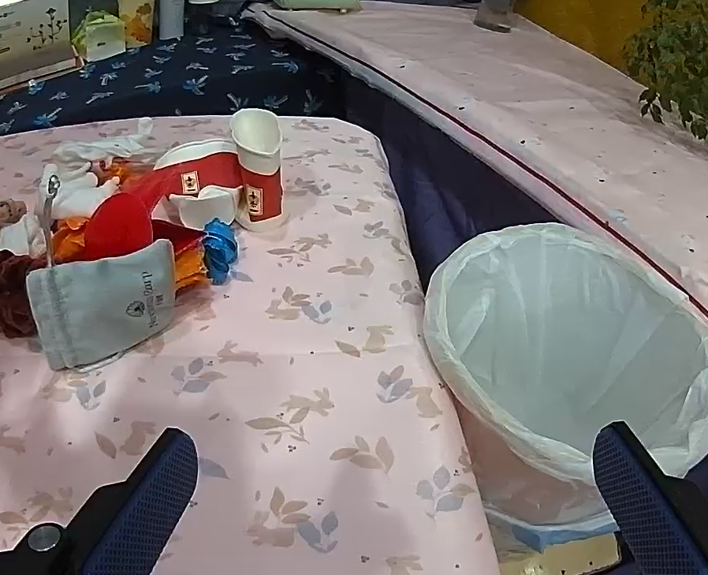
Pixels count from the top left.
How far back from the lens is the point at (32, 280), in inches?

9.6 inches

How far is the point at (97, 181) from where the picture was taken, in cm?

38.6 centimeters

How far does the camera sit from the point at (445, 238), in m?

0.879 meters

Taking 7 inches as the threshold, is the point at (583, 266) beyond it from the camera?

yes

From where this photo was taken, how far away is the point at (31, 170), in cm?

45.3 centimeters

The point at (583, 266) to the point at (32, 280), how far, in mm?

448 millimeters

